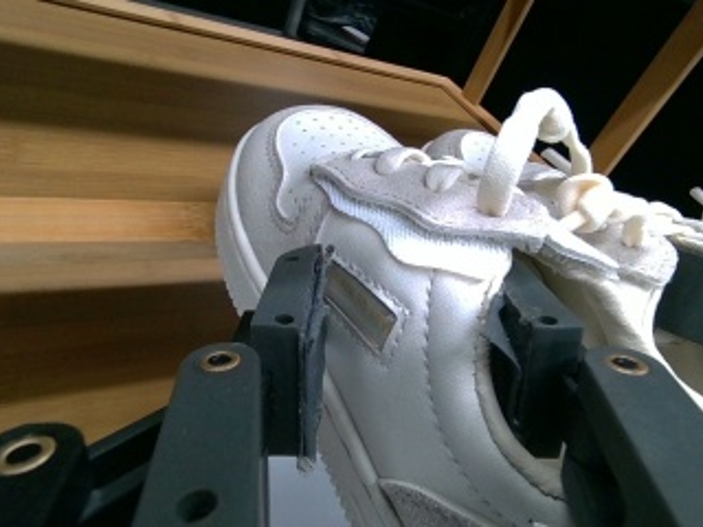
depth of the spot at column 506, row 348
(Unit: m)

0.082m.

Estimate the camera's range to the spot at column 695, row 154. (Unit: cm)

97.6cm.

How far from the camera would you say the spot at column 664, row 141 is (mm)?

1005mm.

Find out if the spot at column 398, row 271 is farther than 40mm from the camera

Yes.

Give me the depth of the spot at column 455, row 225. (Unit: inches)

3.7in.

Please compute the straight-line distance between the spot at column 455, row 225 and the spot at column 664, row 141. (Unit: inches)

45.1in.

